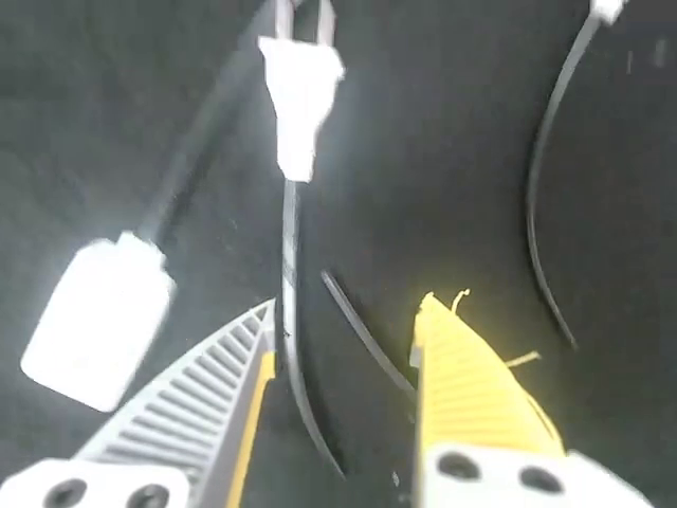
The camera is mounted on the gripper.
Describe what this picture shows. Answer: Two ribbed gripper fingers, one grey and one yellow, reach over a dark surface where a white plug, a white block and pieces of cut cord are lying.
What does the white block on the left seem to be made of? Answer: It seems to be made of plastic.
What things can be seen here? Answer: A two-prong plug on a cut cord, a white block with a cord, loose pieces of cord, and two gripper fingers are in view.
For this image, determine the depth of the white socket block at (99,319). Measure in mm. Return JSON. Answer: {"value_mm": 162}
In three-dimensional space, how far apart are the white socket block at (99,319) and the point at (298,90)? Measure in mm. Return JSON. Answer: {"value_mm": 100}
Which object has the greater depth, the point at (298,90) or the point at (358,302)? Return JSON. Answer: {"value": "point at (358,302)"}
